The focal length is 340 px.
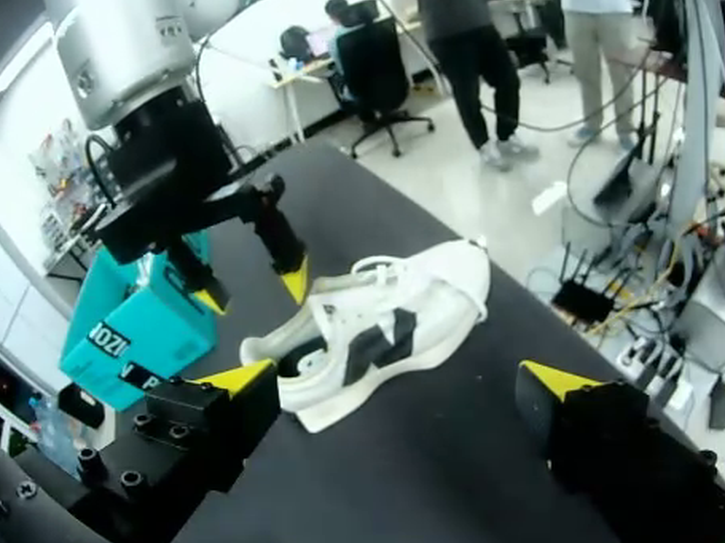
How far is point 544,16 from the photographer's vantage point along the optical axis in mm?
2184

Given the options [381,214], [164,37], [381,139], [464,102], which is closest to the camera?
[164,37]

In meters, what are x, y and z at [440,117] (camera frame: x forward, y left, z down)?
(2.451, -0.613, -1.239)

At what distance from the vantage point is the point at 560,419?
0.073m

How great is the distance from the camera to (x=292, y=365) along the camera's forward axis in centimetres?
34.3

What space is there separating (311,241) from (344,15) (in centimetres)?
178.7

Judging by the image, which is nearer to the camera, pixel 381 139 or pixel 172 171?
pixel 172 171

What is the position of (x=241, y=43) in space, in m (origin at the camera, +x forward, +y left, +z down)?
(2.388, 1.164, -1.997)

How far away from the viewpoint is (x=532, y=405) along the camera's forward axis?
9.2 cm

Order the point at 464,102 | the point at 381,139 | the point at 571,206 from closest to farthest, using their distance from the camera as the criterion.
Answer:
the point at 571,206 → the point at 464,102 → the point at 381,139

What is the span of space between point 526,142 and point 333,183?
65.16 inches

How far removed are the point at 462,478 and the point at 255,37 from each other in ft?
10.889

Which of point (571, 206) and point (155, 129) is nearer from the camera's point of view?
point (155, 129)

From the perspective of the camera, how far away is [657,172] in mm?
839

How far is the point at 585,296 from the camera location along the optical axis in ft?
3.035

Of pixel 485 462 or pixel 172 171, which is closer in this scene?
pixel 172 171

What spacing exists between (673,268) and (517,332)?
2.791 ft

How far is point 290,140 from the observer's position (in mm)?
3137

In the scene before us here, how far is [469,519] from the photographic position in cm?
22.8

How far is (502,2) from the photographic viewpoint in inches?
95.29

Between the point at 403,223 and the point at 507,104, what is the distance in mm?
1491

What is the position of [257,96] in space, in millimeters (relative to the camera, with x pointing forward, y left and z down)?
(2743, 1029, -1602)

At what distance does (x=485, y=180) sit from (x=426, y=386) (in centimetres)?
161.5
